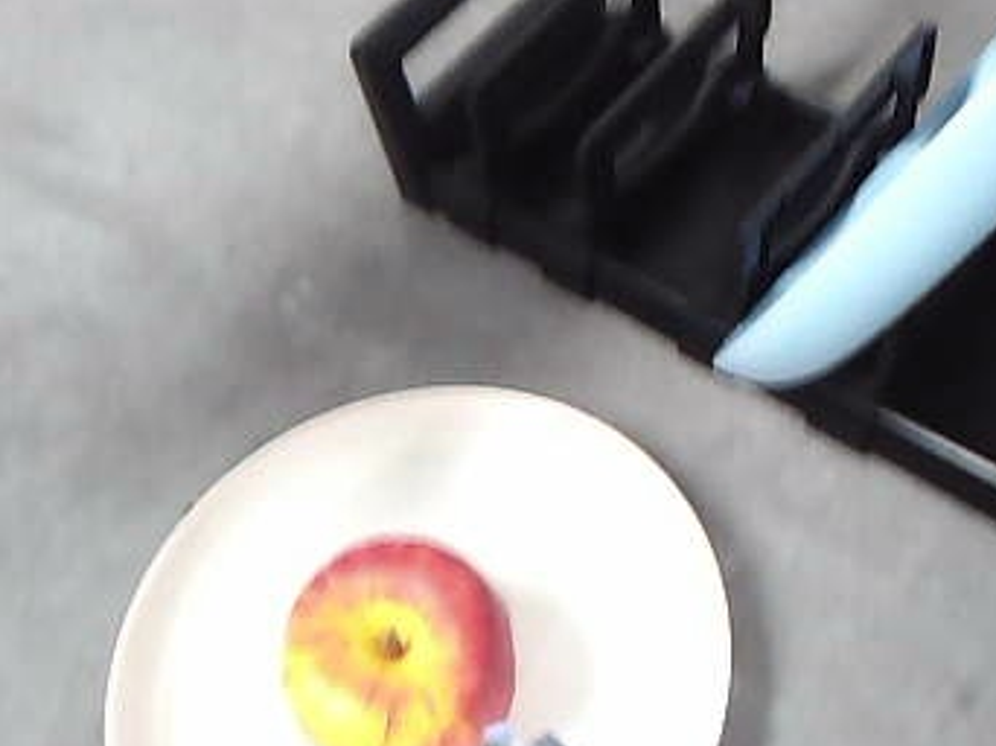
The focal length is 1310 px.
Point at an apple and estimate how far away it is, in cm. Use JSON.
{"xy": [400, 642], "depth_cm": 37.2}
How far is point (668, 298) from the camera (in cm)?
46.3
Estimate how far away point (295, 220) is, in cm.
54.5
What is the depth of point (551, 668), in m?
0.42
